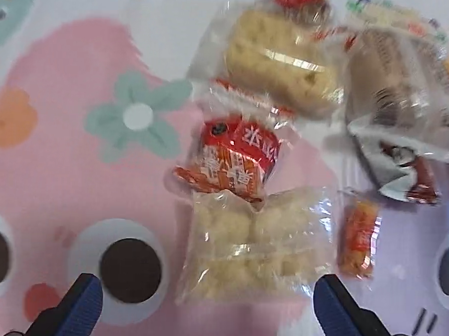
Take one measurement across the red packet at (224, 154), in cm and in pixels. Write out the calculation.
Real size ~ 4.5 cm
Edge pixels: (197, 144), (271, 172)
Apparent size = sqrt((271 - 197)**2 + (172 - 144)**2) = 79 px
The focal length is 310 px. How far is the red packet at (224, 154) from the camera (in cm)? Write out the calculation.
Depth = focal length * real size / apparent size = 310 * 4.5 / 79 = 17.7 cm
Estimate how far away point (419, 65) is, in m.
0.162
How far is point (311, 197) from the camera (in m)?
0.170
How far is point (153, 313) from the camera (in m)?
0.180
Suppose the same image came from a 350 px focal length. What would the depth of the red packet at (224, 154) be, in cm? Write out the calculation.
Depth = focal length * real size / apparent size = 350 * 4.5 / 79 = 19.9 cm
